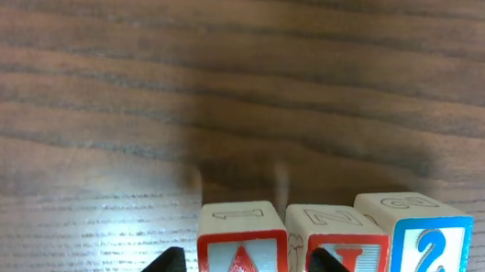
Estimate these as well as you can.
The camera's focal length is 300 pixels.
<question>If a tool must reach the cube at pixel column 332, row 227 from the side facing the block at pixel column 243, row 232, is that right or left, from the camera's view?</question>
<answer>left</answer>
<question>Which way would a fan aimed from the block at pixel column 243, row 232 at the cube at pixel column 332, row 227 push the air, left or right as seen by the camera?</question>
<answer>right</answer>
